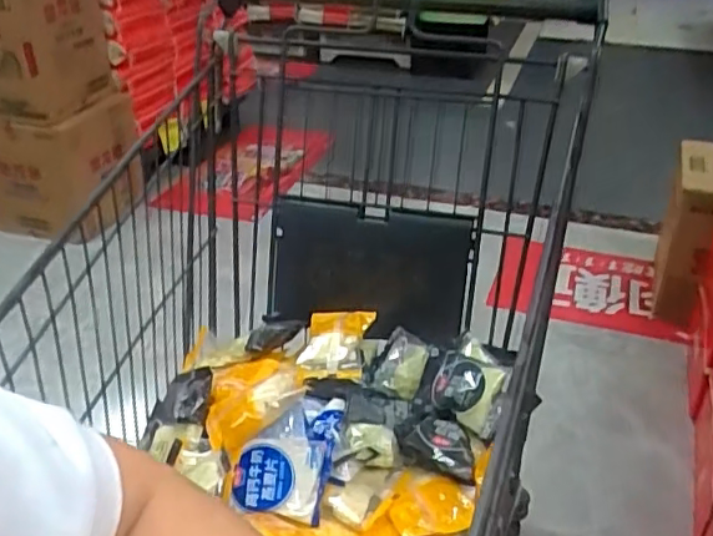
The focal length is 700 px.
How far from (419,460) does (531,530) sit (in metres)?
0.616

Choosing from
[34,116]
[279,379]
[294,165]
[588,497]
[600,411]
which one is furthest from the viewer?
[294,165]

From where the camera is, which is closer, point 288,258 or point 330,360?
point 330,360

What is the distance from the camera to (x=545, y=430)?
136.1cm

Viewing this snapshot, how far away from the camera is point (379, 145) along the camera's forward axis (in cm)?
229.5

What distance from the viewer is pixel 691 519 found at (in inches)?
47.55

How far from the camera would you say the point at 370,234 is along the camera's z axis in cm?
77.2

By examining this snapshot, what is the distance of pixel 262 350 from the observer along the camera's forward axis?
30.67 inches

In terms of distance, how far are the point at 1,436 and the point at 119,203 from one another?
386 millimetres

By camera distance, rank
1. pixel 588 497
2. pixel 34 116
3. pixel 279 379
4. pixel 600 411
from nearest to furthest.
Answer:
pixel 279 379
pixel 588 497
pixel 600 411
pixel 34 116

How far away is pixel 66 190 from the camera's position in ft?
5.650

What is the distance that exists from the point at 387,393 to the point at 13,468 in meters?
0.552

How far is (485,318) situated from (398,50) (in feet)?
5.667

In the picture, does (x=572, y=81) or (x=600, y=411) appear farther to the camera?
(x=600, y=411)

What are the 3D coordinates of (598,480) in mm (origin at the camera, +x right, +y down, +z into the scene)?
(448, 392, 1279)

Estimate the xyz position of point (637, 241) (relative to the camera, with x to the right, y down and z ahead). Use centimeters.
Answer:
(77.5, -7.4, 190.4)

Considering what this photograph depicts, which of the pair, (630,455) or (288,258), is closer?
(288,258)

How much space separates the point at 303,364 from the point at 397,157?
1.526 meters

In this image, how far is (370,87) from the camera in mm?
2389

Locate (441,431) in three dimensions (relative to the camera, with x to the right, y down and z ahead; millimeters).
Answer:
(84, 162, 685)

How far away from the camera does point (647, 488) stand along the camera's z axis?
4.145 feet

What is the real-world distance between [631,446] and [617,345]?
30.8 cm

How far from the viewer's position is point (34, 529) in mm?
237
